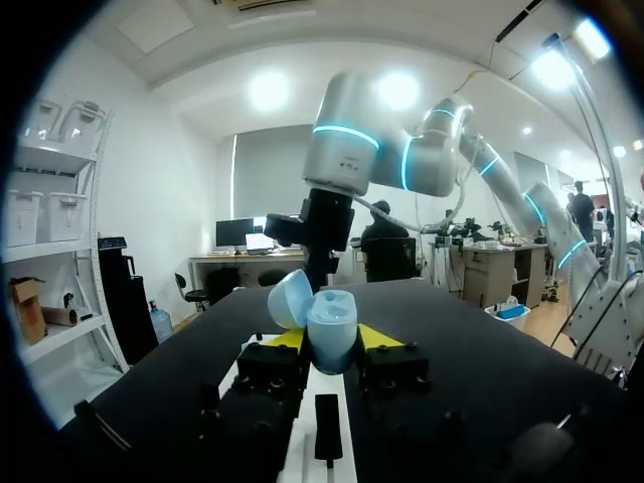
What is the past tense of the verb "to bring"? Brought
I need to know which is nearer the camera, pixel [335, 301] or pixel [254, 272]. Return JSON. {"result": "pixel [335, 301]"}
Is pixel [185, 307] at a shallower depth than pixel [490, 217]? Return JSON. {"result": true}
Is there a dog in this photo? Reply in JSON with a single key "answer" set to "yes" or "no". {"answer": "no"}
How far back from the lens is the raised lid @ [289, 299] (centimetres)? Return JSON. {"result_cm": 11}
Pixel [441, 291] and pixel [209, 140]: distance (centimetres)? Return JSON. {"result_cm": 322}
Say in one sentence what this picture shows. A wide-angle view of a robot workspace, with a light blue object between black gripper jaws and a robot arm with glowing blue rings above a dark table.
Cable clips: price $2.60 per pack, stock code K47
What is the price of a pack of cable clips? $2.60 per pack
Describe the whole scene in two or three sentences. A bright white room is seen through a fisheye lens, with a large dark table in the foreground and a silver robot arm with glowing blue rings reaching over it. White shelves with plastic bins stand on the left, and desks with monitors and equipment are at the back. A person in dark clothes sits with their back to the camera, and another figure in dark clothes is visible at the far right.
